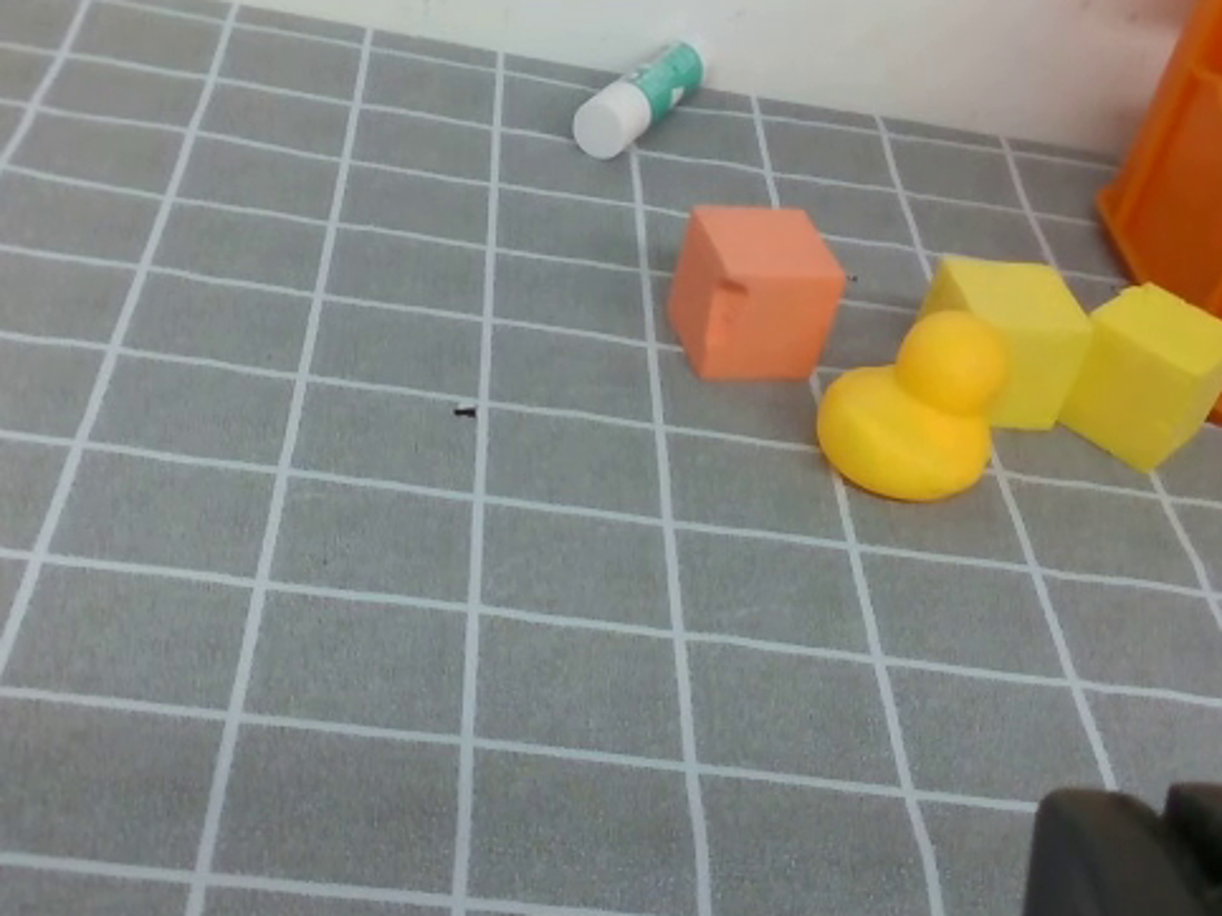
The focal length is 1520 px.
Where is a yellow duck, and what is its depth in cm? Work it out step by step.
Location: (901, 428)
Edges: (845, 474), (1006, 360)
Size in the image = sqrt((1006 - 845)^2 + (474 - 360)^2) = 197 px
Actual size ≈ 5.4 cm
Depth = focal length * actual size / size in the image = 1520 * 5.4 / 197 = 41.7 cm
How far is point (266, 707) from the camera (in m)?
0.332
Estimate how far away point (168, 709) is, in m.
0.327
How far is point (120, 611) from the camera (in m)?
0.346
